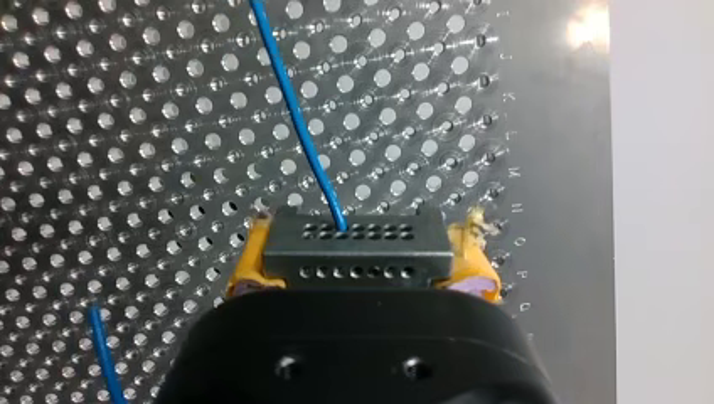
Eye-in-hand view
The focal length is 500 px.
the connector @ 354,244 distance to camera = 4.7 in
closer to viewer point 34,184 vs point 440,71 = point 440,71
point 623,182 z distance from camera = 10.8 in
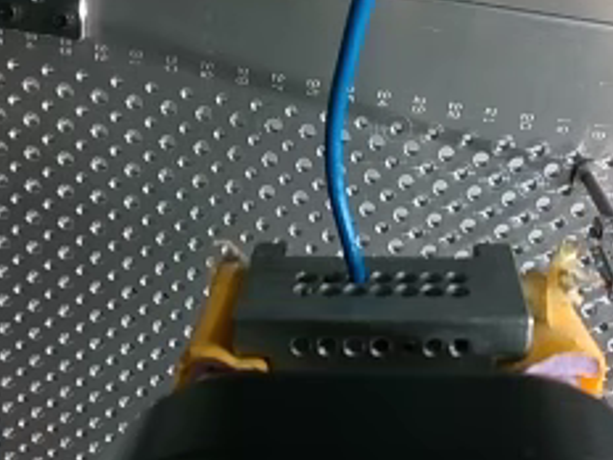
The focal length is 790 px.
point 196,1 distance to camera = 17.2 in
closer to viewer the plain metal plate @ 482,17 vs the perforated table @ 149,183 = the plain metal plate
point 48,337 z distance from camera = 20.8 in
